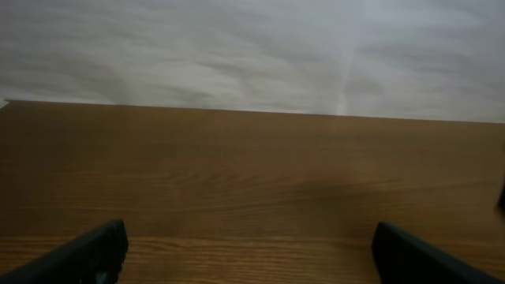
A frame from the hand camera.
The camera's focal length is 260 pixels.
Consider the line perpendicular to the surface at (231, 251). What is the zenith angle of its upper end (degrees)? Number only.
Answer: 0
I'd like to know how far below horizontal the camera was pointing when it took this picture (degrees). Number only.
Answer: 30
